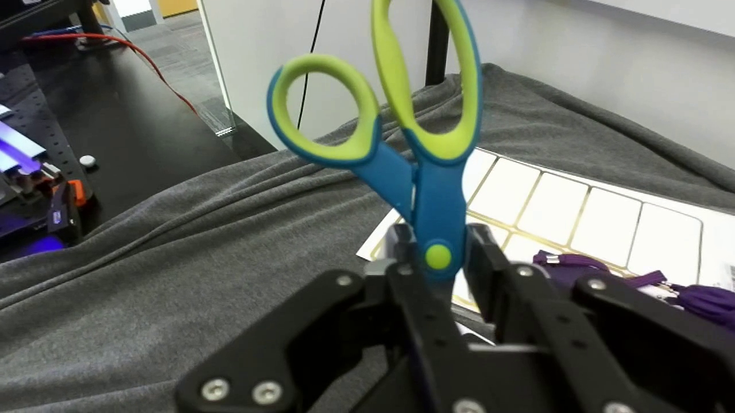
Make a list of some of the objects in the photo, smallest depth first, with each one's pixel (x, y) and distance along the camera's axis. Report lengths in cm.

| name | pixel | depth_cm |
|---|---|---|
| purple drawstring bag | [716, 305] | 30.3 |
| gray cloth | [111, 321] | 35.4 |
| orange and black clamp | [63, 221] | 38.3 |

